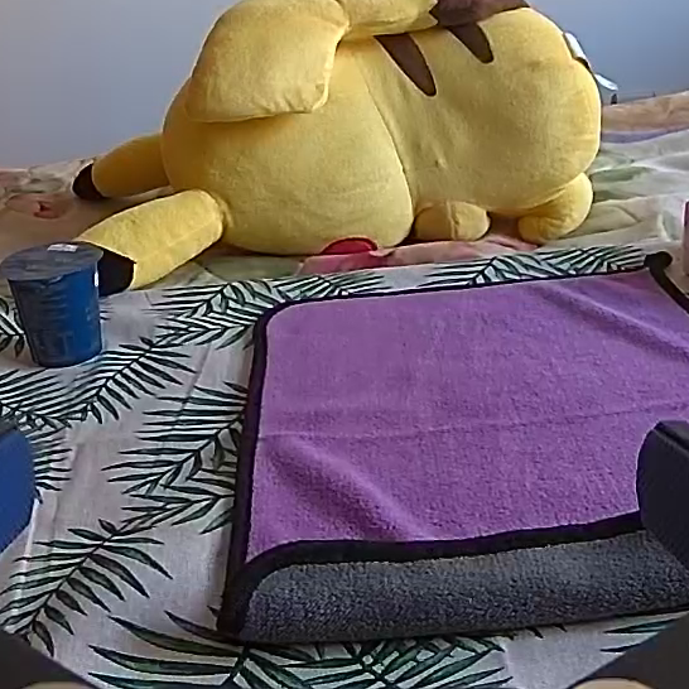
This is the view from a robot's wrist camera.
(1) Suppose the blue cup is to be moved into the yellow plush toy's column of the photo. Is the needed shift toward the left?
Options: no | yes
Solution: no
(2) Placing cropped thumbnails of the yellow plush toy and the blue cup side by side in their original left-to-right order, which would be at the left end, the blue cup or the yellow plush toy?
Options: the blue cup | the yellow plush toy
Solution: the blue cup
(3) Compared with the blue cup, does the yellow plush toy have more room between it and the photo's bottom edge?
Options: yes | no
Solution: yes
